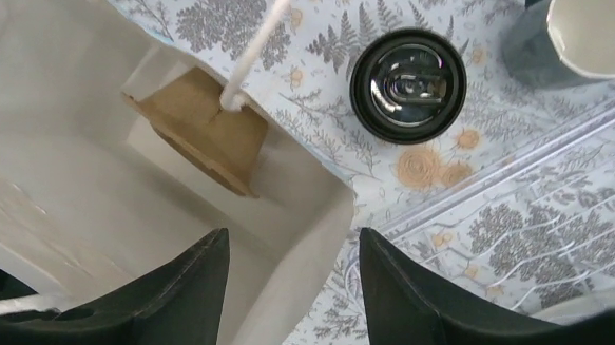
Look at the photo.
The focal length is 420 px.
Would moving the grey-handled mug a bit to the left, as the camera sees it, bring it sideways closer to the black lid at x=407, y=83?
Yes
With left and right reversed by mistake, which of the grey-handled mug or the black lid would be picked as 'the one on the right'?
The black lid
